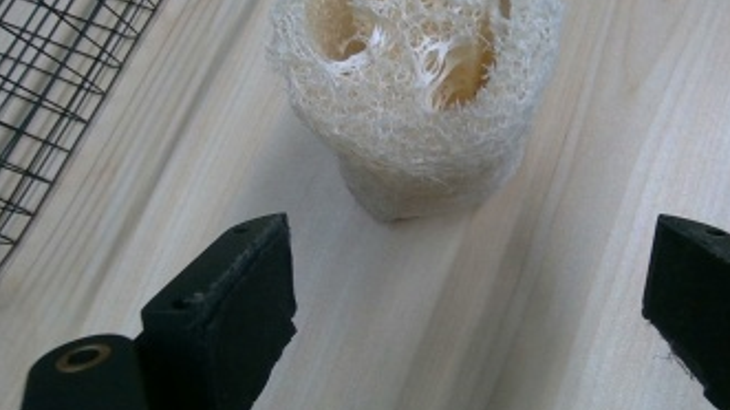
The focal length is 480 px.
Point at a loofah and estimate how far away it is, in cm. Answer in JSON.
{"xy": [424, 69], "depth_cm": 9.6}
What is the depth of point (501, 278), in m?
0.161
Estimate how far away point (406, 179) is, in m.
0.100
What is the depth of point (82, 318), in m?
0.169
